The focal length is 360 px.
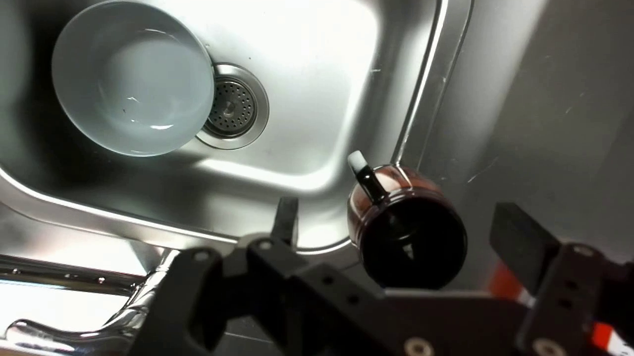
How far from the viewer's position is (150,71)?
0.479 m

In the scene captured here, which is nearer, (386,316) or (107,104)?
(386,316)

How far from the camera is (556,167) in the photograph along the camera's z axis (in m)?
0.399

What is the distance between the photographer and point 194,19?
0.469 metres

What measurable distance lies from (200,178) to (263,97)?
0.148 metres

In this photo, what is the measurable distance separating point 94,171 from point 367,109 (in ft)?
1.222

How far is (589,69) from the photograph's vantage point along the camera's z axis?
14.69 inches

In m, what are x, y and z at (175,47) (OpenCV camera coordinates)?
(-0.188, -0.171, 0.473)

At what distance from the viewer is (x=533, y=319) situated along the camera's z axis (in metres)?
0.077

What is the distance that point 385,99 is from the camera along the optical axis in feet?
1.611

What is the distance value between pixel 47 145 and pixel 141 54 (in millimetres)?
158

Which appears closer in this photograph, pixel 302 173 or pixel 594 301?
pixel 594 301

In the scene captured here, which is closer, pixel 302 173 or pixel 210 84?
pixel 210 84

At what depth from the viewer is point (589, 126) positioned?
0.388 meters

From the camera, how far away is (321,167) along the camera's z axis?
531 millimetres

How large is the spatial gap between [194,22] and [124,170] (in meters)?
0.223

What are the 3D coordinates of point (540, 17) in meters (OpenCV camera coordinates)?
(0.219, -0.161, 0.361)
